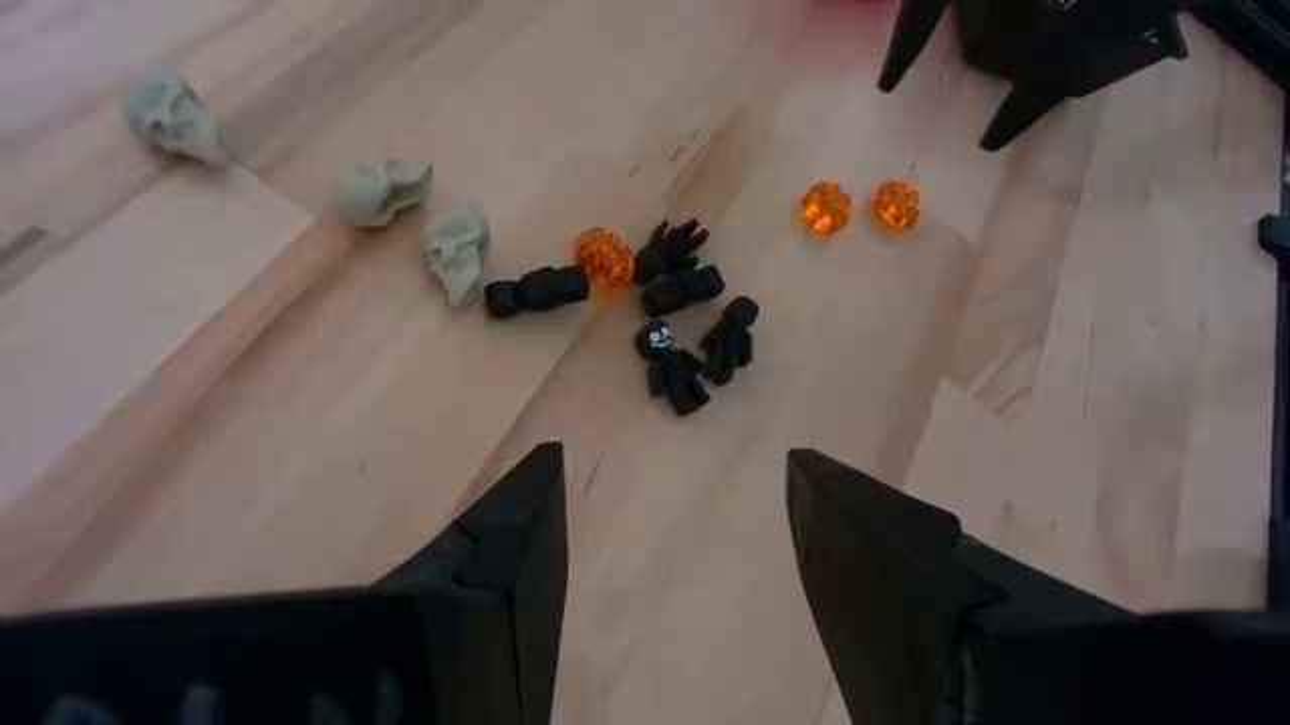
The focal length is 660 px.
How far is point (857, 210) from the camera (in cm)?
30.2
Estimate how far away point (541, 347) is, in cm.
22.7
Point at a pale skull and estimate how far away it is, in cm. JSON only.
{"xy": [168, 117], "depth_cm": 19.5}
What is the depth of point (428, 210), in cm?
23.1
